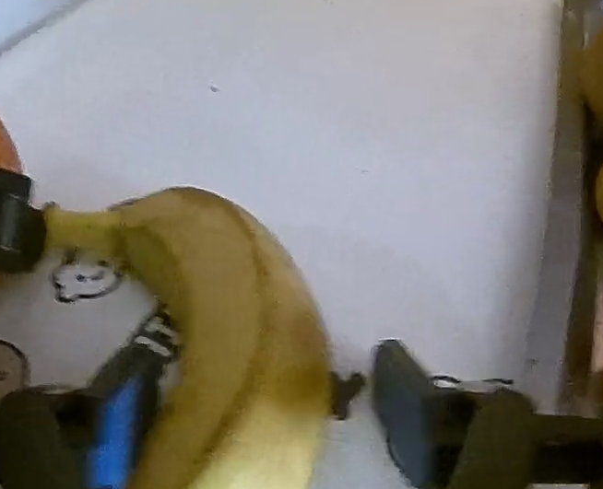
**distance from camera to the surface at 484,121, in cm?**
I'd say 24.7 centimeters.

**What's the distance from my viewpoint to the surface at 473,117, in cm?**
I'd estimate 24.9 centimeters.

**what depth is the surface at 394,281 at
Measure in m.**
Roughly 0.193 meters.

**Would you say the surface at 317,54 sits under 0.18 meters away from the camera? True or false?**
false

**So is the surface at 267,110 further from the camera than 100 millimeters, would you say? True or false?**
true

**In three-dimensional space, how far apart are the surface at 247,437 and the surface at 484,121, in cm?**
Best guess: 17.1 centimeters.

